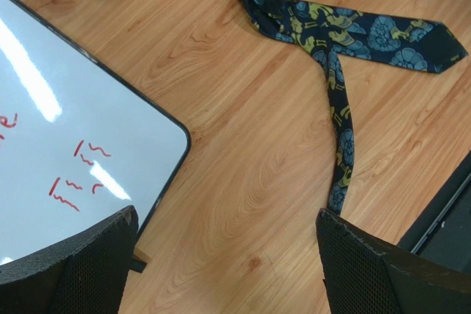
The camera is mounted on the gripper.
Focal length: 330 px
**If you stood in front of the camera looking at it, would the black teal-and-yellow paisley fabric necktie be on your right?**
No

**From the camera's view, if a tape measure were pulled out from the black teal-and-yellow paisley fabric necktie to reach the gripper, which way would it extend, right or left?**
Left

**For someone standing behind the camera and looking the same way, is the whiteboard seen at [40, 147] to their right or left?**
Left

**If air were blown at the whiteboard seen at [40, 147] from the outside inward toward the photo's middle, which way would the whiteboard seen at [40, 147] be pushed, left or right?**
Right

